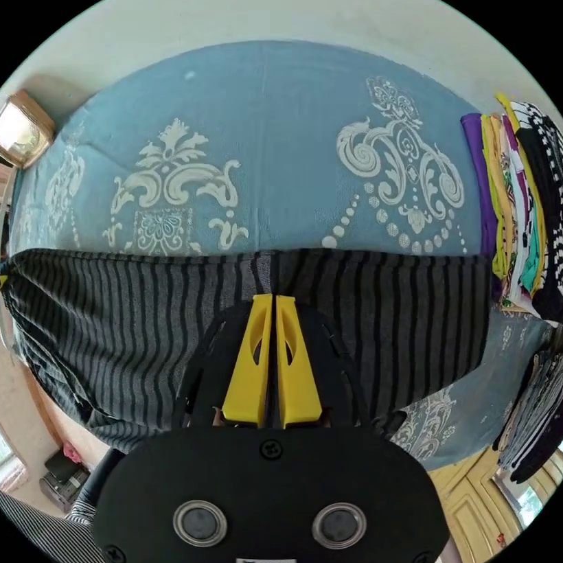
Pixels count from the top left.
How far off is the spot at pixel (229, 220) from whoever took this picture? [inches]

9.8

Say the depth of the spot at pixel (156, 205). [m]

0.250

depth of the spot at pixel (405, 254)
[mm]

244

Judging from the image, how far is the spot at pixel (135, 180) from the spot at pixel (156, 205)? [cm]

8.7

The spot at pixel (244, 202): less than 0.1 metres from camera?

no

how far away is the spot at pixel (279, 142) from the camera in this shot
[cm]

24.3

